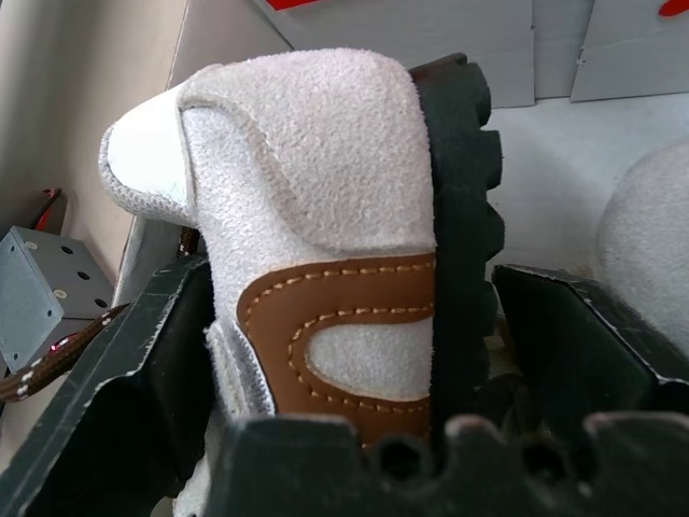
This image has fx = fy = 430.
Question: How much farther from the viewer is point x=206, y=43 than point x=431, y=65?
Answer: 30 mm.

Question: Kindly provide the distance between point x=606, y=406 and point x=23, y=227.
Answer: 270 mm.

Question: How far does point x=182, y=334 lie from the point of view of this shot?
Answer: 68 mm.

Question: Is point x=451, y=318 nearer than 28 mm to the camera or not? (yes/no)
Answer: No.

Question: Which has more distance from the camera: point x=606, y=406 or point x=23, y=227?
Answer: Point x=23, y=227.

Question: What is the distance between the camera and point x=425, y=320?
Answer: 62 mm.

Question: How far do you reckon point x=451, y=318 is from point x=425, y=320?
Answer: 7 mm.

